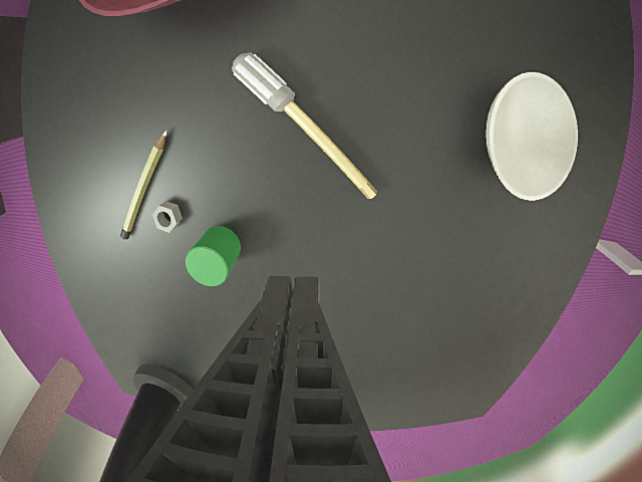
the nut at 162,218 depth (centimeters) ... 18.2
dist the bowl at 532,136 to the pencil at 142,186 (centimeters) ... 28.9
distance the screwdriver at 284,100 to point 530,56 (centimeters) ... 18.2
depth of the pencil at 142,186 (centimeters) ... 16.7
